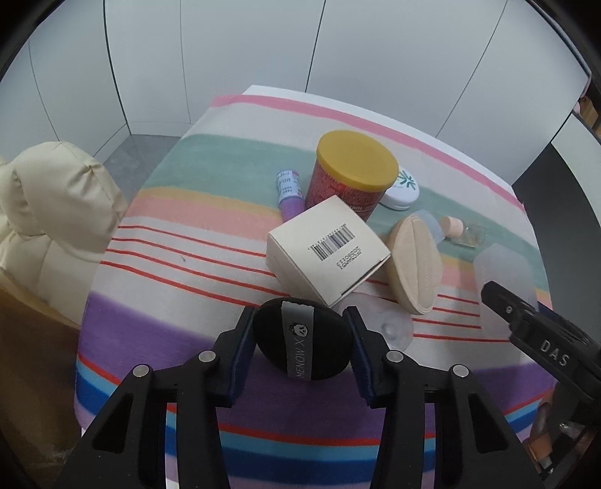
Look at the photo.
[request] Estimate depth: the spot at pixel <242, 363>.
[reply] The spot at pixel <242, 363> sits about 0.081 meters away.
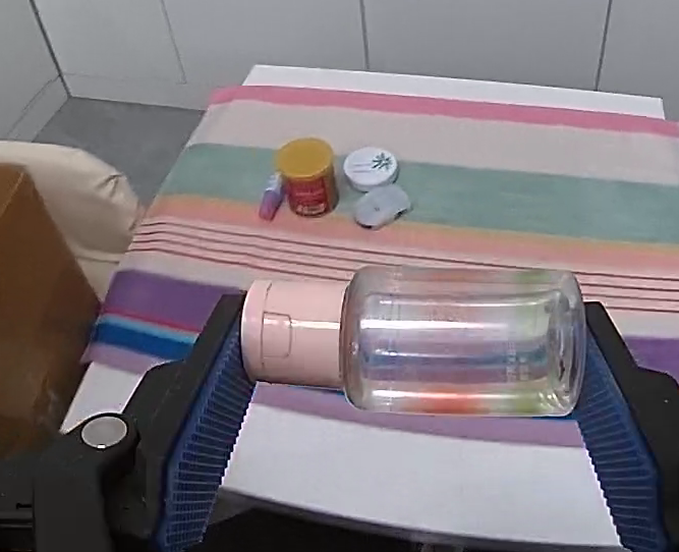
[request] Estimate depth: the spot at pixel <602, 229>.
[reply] The spot at pixel <602, 229> sits about 0.576 meters away.
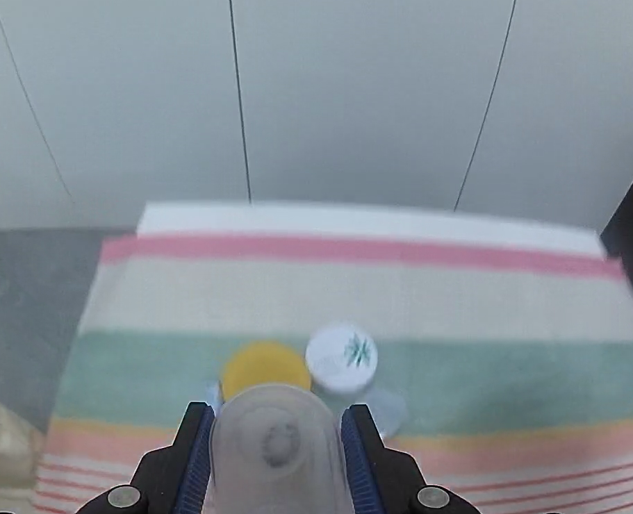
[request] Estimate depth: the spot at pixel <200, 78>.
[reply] The spot at pixel <200, 78> sits about 0.710 meters away.
